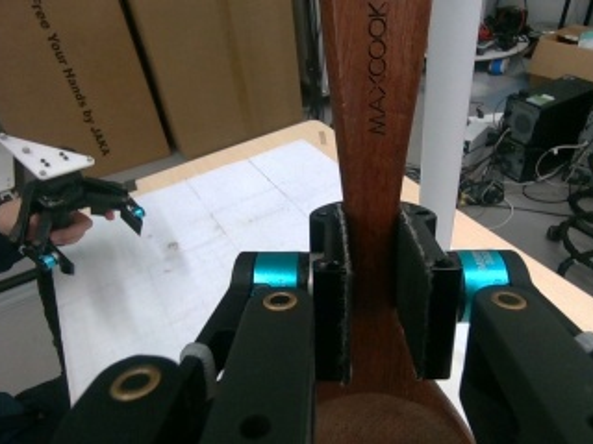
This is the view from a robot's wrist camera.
Which one is farther, camera-wise: the surface at (34, 187) or the surface at (334, 41)?
A) the surface at (34, 187)
B) the surface at (334, 41)
Answer:
A
How far does the camera sit from the surface at (586, 246)?
A) 1.422 m
B) 0.775 m
Answer:
A
what depth is the surface at (162, 333) at
A) 1.237 m
B) 1.914 m
C) 0.517 m
D) 0.800 m
Answer:
C
What's the z-distance of the surface at (52, 113) from the camera?
A) 1.877 m
B) 1.039 m
Answer:
A
The surface at (214, 150) or the surface at (147, 182), which one's closer?
A) the surface at (214, 150)
B) the surface at (147, 182)
Answer:
B
Can you estimate how far the surface at (214, 150) is from the surface at (586, 246)?
A) 1.809 m
B) 3.203 m
Answer:
A
Estimate how far the surface at (34, 187) lies from the surface at (147, 182) in the physical scene.
A) 0.171 m
B) 0.340 m
Answer:
B
